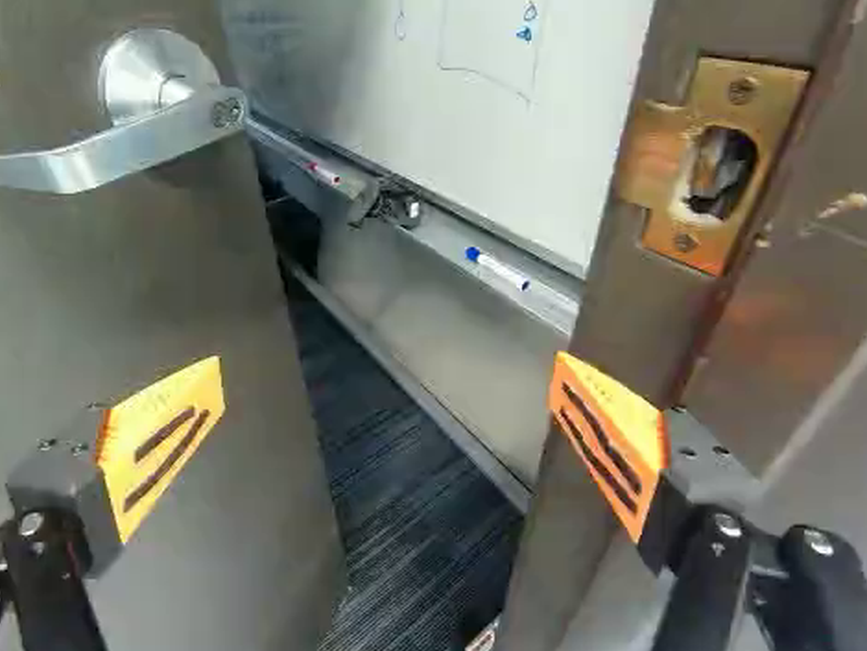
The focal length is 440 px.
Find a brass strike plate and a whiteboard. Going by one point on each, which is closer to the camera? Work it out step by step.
Brass strike plate: at (749, 102), depth ≈ 14.3 cm
Whiteboard: at (491, 26), depth ≈ 56.4 cm
Comparison: 14.3 < 56.4
Closer: brass strike plate
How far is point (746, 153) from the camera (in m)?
0.156
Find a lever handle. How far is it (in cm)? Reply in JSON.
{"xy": [76, 165], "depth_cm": 23.3}
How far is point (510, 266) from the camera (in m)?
0.668
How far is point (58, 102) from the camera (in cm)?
27.3
